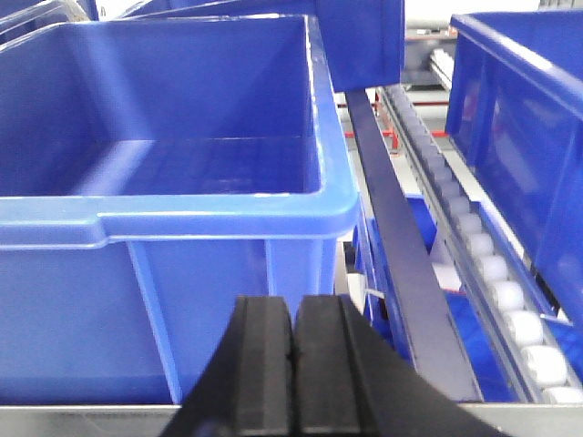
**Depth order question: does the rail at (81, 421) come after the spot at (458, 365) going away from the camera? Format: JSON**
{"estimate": false}

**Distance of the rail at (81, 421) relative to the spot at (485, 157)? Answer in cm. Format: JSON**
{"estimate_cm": 51.3}

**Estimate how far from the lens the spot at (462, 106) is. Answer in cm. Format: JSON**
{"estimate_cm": 64.1}

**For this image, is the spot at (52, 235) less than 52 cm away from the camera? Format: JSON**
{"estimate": true}

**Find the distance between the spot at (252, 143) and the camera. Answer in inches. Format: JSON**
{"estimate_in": 25.7}

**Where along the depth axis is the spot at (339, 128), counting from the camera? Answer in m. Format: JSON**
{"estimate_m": 0.283}

